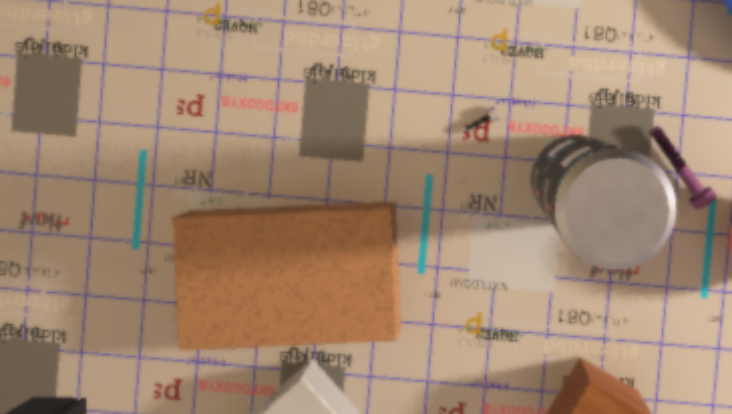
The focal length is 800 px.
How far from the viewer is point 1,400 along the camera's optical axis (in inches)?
20.75

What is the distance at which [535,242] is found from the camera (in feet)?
1.552

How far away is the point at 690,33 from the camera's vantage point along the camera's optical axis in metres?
0.444

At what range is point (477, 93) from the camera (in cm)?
46.5

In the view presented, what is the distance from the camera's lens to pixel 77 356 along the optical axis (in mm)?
518

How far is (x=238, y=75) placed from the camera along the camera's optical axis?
0.482 meters

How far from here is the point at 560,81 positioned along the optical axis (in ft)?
1.502

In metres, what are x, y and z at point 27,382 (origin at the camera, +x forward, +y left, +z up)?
(0.524, 0.197, -0.101)

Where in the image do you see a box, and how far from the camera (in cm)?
[286,276], 46.4 cm

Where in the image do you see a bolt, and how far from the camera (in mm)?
[483, 119], 461 mm

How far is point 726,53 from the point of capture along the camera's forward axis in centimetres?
44.3

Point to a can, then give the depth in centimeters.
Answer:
(604, 199), 33.3 centimeters
